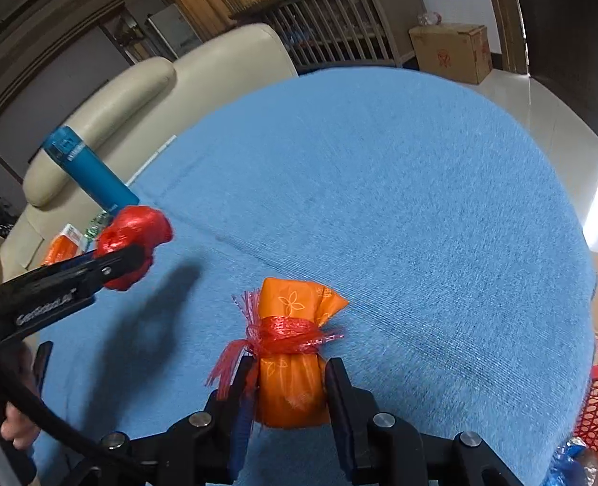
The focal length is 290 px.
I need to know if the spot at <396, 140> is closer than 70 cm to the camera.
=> yes
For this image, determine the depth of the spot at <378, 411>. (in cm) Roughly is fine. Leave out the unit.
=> 8
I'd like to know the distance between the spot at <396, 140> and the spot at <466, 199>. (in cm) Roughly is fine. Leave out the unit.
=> 12
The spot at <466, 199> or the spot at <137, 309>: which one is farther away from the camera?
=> spot at <137, 309>
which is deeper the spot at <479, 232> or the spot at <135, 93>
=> spot at <135, 93>
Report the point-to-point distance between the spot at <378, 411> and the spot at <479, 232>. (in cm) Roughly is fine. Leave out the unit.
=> 16
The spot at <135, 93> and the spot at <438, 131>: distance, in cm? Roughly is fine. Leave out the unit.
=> 72
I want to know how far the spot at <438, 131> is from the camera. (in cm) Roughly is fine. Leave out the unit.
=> 28
